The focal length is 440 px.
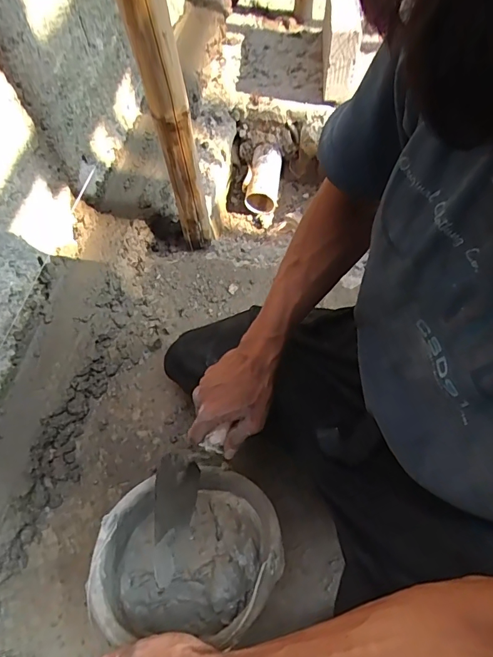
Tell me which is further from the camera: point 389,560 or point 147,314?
point 147,314

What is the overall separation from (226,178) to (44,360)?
73.5 centimetres

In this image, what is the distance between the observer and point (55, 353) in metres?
0.831

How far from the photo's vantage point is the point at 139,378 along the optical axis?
2.799 feet

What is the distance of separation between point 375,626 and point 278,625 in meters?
0.398

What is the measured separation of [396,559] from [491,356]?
0.764 ft

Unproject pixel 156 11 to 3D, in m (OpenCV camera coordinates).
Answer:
(-0.110, -0.386, 0.533)

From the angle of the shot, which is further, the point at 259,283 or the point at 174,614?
the point at 259,283

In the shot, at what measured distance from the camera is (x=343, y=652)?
31.9 centimetres

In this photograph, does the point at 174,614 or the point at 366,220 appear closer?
the point at 366,220

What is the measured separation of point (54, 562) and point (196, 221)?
0.683m

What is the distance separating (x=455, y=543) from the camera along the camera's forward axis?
39.6 centimetres

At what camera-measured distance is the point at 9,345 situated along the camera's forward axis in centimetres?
82.1

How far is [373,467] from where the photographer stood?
450mm

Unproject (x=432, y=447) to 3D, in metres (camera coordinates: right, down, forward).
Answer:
(0.157, 0.100, 0.368)

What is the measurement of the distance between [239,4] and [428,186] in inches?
57.36

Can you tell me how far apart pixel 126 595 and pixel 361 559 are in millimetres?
329

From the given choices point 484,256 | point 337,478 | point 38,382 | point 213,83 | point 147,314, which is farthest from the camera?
point 213,83

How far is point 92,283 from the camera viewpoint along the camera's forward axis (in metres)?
0.897

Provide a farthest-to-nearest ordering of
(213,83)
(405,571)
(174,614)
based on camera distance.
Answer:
(213,83), (174,614), (405,571)

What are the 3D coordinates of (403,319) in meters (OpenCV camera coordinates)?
(0.138, -0.008, 0.384)

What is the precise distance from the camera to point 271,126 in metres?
1.268

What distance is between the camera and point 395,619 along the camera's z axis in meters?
0.312
